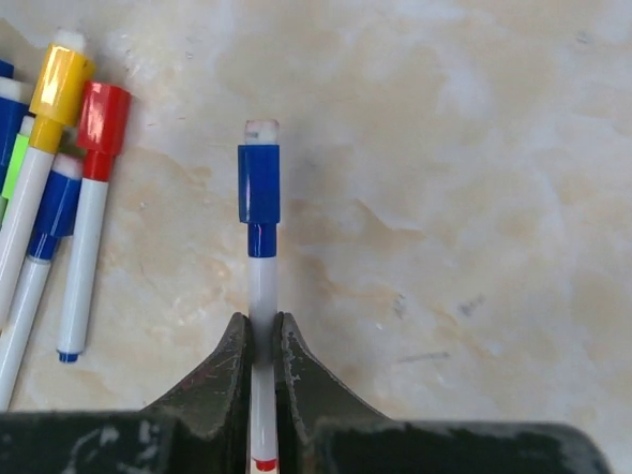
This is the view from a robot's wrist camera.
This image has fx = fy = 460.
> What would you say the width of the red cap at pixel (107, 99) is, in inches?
Roughly 0.6 in.
